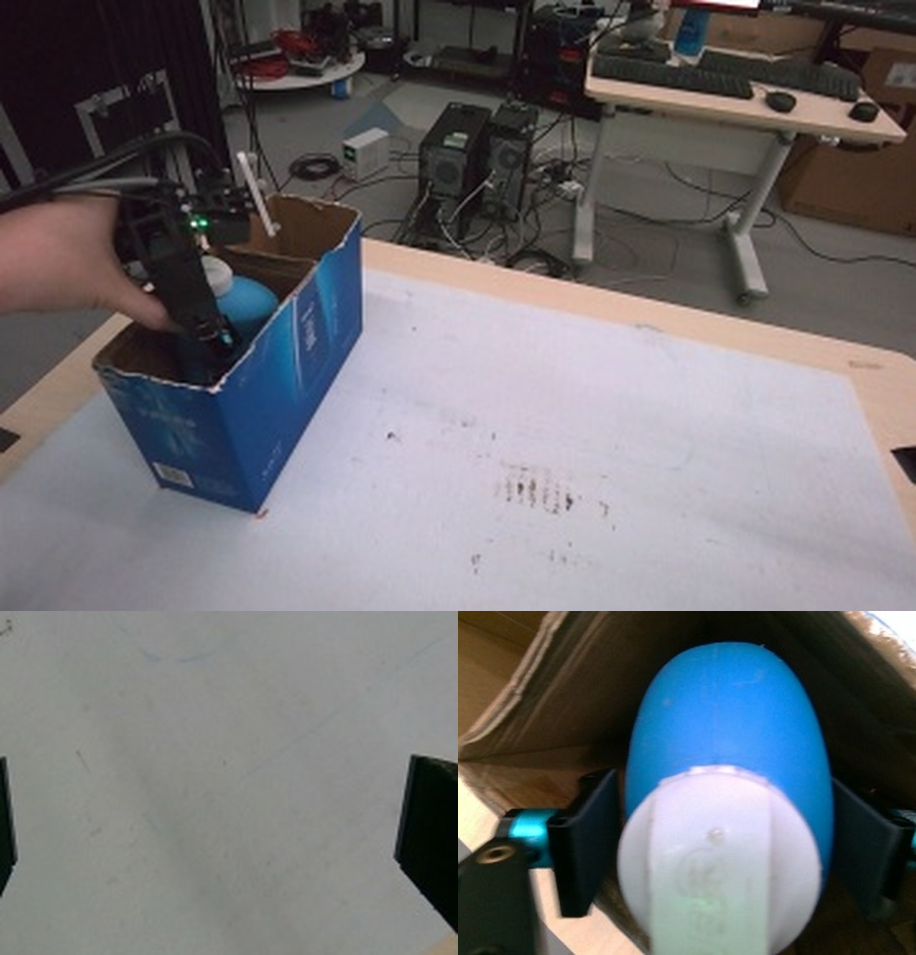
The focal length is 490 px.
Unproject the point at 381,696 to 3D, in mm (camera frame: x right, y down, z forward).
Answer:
(86, -50, 293)

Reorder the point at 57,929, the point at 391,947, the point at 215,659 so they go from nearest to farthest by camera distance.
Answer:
the point at 57,929 < the point at 391,947 < the point at 215,659

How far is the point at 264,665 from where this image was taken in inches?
11.37

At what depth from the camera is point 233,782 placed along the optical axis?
0.27 metres

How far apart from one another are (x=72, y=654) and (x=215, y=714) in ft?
0.30

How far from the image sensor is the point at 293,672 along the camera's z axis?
29.0 centimetres

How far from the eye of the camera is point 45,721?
0.873 feet

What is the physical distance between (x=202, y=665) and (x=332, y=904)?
14.9cm

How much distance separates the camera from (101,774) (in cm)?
26.4

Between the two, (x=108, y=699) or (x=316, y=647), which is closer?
(x=108, y=699)

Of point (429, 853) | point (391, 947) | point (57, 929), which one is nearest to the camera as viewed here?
point (429, 853)

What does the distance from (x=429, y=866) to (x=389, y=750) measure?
0.20m

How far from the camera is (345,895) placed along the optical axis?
268mm

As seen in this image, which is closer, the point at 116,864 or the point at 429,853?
the point at 429,853

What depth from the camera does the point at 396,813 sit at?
28.0 cm

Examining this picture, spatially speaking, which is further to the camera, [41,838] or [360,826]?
[360,826]

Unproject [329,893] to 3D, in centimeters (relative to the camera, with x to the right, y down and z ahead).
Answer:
(5.1, 5.7, 26.7)

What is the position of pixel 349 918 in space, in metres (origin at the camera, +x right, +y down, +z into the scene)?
(0.060, 0.069, 0.266)

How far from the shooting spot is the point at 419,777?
10.2cm

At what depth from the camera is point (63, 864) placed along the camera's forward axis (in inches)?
9.93

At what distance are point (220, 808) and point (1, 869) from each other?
7.17 inches

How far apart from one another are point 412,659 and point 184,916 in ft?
0.65

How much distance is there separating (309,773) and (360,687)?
0.198 feet
